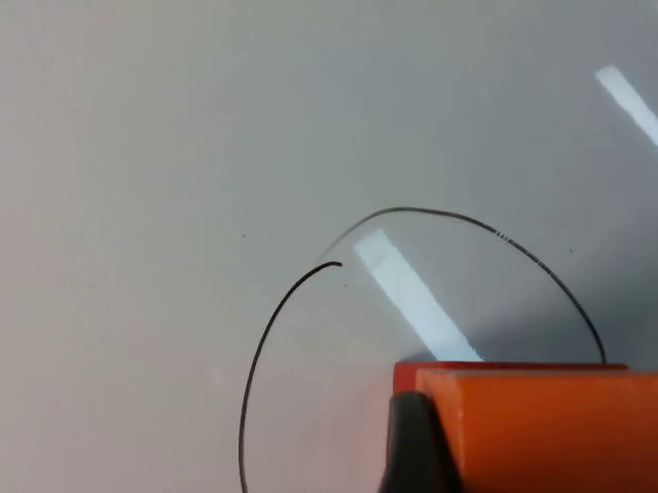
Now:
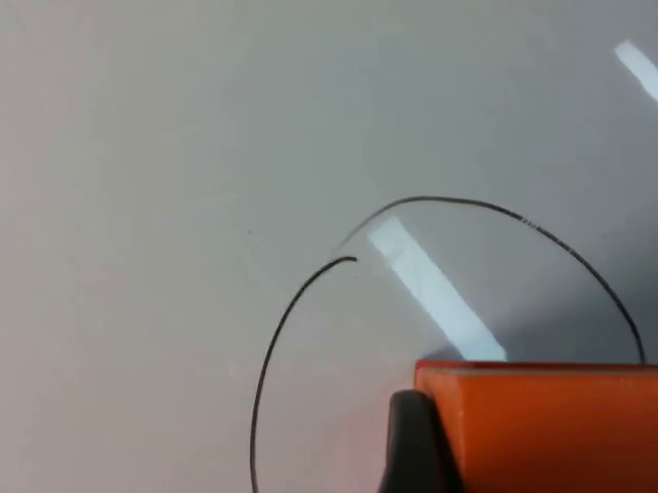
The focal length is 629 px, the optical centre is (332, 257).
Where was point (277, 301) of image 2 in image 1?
[264, 304]
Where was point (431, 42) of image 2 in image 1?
[414, 62]
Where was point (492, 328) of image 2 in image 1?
[467, 332]
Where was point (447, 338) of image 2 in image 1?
[424, 342]
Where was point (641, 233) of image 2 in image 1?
[603, 247]
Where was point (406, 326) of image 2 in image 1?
[387, 330]
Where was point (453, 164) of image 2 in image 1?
[433, 178]
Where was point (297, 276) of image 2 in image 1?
[284, 281]
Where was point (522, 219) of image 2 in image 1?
[496, 232]
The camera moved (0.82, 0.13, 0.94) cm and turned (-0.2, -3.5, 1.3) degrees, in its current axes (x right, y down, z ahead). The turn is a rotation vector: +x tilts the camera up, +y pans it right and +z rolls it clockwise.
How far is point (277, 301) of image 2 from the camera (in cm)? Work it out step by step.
In image 1: (264, 304)
Lens distortion: small
Without the rotation = (264, 304) rotated by (0.2, 3.5, -1.3) degrees = (304, 303)
Parallax in x = 304 - 277 = 27 px
Pixels from centre = 304 - 332 = -28 px
Depth = (focal length * move right - pixels from centre * move ahead) / parallax = (629 * 0.82 - (-28) * 0.94) / 27 = (515.78 - (-26.32)) / 27 = 542.1 / 27 = 20.1 cm
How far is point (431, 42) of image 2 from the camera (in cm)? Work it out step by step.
In image 1: (414, 62)
Lens distortion: small
Without the rotation = (414, 62) rotated by (0.2, 3.5, -1.3) degrees = (449, 55)
Parallax in x = 449 - 431 = 18 px
Pixels from centre = 449 - 332 = 117 px
Depth = (focal length * move right - pixels from centre * move ahead) / parallax = (629 * 0.82 - 117 * 0.94) / 18 = (515.78 - 109.98) / 18 = 405.8 / 18 = 22.5 cm
